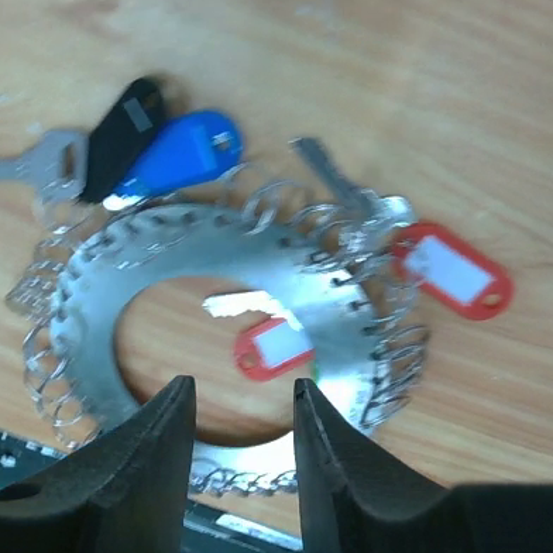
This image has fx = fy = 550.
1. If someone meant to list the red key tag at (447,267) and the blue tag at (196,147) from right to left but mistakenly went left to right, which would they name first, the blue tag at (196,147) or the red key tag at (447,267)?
The blue tag
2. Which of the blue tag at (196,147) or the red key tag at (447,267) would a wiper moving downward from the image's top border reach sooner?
The blue tag
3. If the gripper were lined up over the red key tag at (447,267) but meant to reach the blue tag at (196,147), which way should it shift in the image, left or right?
Left
